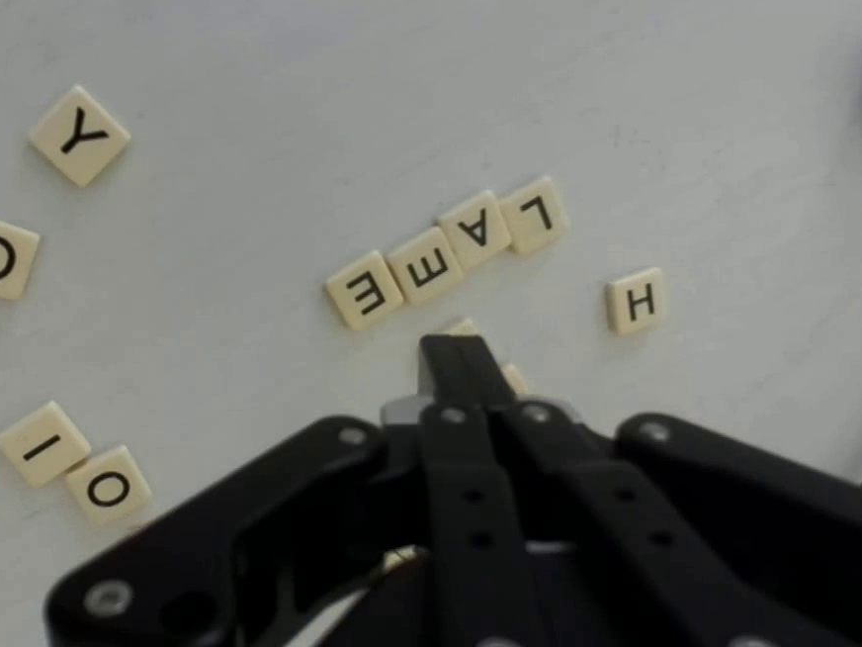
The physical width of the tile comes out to 1.9 cm.
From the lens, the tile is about 22.0 cm away.
